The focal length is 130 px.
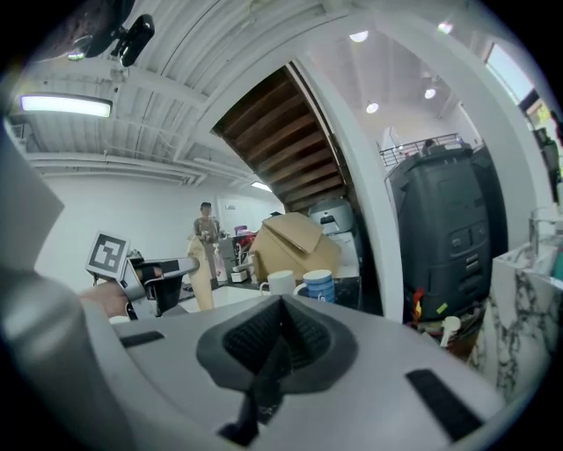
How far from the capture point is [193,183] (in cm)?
238.7

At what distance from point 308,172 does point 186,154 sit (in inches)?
83.92

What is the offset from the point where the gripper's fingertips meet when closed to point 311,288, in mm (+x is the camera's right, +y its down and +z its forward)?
(75, 92, 187)

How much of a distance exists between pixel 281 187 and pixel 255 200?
5.365 feet

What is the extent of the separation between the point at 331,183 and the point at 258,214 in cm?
234.7

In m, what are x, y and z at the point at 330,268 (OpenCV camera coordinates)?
(0.239, 0.208, 0.633)

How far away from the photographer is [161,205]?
1861 mm

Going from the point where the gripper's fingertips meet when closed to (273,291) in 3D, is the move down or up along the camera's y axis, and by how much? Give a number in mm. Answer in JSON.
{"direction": "down", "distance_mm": 137}

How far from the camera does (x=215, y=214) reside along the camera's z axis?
278.0 centimetres

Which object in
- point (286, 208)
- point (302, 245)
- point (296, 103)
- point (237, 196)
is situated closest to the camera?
point (302, 245)

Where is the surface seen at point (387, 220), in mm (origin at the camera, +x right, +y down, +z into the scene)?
(505, -31, 544)

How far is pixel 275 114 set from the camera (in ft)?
4.564

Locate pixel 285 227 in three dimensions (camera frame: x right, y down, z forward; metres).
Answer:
(0.012, 0.003, 0.635)

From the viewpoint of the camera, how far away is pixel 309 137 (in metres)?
1.639

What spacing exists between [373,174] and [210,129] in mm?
1952

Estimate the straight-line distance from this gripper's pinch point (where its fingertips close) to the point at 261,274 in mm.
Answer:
636

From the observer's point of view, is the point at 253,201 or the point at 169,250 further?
the point at 253,201

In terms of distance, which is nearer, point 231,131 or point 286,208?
point 231,131

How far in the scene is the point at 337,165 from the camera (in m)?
1.841

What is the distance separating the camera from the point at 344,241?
102.4 centimetres

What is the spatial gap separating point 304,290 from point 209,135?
2164 millimetres

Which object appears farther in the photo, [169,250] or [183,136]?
[169,250]

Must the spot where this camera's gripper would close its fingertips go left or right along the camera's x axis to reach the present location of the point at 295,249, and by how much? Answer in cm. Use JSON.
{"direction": "right", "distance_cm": 6.2}

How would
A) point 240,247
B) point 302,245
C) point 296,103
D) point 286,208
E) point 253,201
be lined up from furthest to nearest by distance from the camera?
point 253,201 > point 286,208 > point 296,103 > point 240,247 > point 302,245

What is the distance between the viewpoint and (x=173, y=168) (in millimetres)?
1721

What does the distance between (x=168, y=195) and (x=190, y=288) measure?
2266 mm

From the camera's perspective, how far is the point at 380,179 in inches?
21.64
